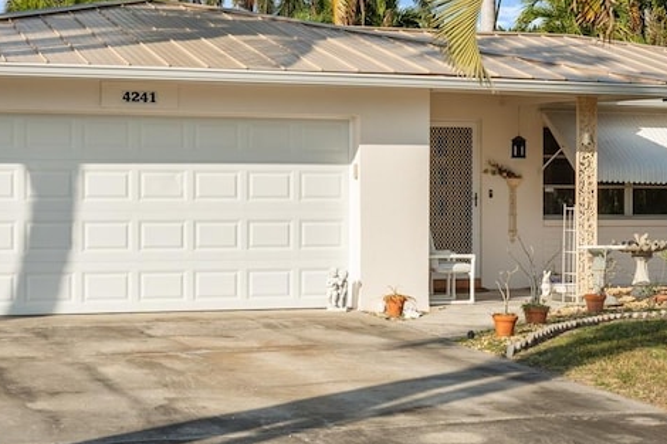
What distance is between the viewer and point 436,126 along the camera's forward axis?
17409 mm

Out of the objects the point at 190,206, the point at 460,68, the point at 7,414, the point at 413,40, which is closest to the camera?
the point at 7,414

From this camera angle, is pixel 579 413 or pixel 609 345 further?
pixel 609 345

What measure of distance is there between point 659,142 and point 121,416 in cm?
1133

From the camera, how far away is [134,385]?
974cm

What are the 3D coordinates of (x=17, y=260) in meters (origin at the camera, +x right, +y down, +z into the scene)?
(-3.53, 0.43, 14.27)

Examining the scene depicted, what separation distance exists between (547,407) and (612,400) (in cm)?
63

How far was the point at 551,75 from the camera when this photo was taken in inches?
608

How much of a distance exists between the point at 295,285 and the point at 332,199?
3.73 feet

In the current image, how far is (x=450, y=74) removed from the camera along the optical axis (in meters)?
14.9

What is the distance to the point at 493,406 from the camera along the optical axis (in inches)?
356

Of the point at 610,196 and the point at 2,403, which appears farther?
the point at 610,196

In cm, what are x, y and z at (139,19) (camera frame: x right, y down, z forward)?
(-256, -268, 1678)

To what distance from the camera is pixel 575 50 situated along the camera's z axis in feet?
63.6

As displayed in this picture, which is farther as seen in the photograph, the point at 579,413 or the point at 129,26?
the point at 129,26

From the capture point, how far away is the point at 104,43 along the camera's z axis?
49.0 ft

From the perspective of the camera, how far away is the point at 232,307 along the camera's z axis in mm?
14987

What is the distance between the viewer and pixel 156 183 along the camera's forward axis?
14.7 metres

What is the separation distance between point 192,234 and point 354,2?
16384 millimetres

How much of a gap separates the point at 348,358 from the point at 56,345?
2.79 m

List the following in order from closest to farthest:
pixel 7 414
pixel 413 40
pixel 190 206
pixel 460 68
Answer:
pixel 7 414 < pixel 460 68 < pixel 190 206 < pixel 413 40

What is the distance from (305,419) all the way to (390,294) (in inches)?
262

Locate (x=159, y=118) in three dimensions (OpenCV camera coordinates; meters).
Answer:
(-2.01, -1.20, 14.72)
